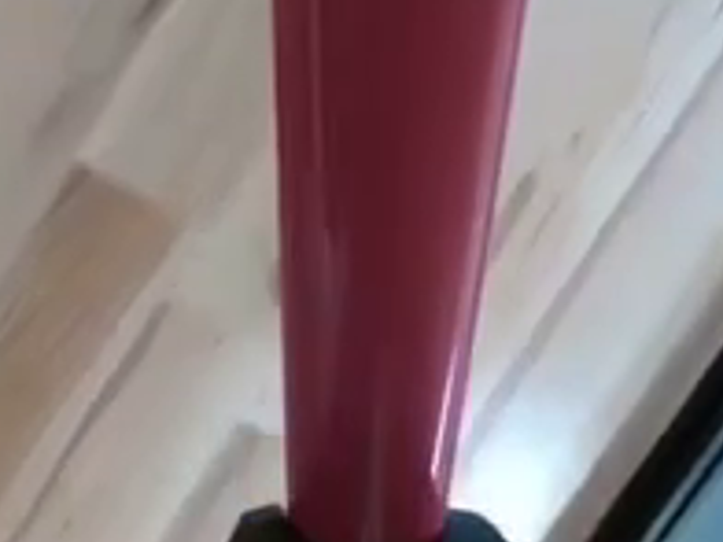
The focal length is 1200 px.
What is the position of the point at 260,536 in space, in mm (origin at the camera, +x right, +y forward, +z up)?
(-9, 98, -22)

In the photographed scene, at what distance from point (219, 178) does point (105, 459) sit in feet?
0.291

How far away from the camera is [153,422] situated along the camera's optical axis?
0.349m

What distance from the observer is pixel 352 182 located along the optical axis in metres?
0.087

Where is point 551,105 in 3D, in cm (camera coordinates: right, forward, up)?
(5.8, 38.8, 5.1)

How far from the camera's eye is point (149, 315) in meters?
0.335

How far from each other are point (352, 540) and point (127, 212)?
0.232 meters

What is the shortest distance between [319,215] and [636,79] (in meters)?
0.333

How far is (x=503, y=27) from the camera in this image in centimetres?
8.4

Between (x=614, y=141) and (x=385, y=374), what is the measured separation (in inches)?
12.97

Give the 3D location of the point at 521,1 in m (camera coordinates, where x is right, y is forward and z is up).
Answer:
(0.011, 0.085, 0.018)

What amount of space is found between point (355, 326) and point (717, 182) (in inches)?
14.85

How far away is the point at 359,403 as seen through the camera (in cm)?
9.5

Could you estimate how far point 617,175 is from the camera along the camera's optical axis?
416mm

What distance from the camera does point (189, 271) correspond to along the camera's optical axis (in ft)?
1.105

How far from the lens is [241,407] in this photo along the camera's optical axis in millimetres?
364

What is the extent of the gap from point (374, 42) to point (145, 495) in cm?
29.5

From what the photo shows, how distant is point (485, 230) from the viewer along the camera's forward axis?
9.2 centimetres
